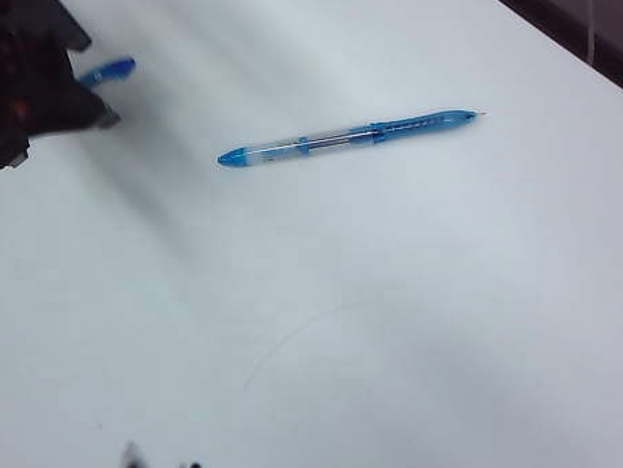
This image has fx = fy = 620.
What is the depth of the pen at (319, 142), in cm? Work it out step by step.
Real span ≈ 14.3 cm
Edges: (217, 161), (480, 114)
Span in pixels = √((480 − 217)² + (161 − 114)²) = 267 px
Distance = focal length × real span / span in pixels = 620 × 14.3 / 267 = 33.2 cm
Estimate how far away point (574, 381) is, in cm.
28.7
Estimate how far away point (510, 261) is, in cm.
30.5
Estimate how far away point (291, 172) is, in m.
0.344
